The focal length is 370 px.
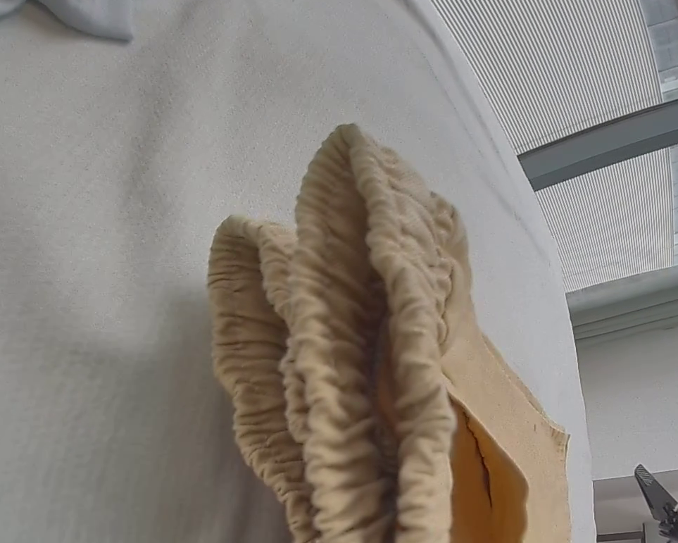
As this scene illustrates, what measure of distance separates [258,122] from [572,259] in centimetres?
172.5

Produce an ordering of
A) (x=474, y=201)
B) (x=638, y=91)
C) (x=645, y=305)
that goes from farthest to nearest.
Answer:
(x=645, y=305) → (x=638, y=91) → (x=474, y=201)

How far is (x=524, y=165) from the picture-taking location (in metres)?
1.299

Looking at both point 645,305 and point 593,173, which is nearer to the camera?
point 593,173

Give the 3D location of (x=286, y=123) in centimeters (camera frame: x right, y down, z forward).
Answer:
(-2.5, -6.9, 17.0)

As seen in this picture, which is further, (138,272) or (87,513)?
(138,272)

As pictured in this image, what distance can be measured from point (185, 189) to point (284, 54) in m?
0.116

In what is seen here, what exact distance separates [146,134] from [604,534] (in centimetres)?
262.6

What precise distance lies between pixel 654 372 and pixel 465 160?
1875mm

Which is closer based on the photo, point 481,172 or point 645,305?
point 481,172

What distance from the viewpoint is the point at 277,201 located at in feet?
0.485

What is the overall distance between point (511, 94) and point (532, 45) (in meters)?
0.184

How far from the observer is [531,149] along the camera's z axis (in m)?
1.300

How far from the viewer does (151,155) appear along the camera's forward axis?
0.111m

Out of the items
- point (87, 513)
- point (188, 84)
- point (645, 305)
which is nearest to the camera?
point (87, 513)

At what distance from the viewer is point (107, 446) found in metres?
0.071

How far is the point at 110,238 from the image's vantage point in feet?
0.303

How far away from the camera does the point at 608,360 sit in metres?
1.609

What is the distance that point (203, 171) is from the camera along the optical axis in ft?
0.409

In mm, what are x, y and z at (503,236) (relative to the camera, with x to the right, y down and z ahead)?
(213, -52, 456)

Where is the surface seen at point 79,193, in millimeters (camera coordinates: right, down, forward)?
(-70, -24, 89)

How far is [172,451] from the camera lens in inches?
3.25

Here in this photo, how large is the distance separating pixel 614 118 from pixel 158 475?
1.610 meters
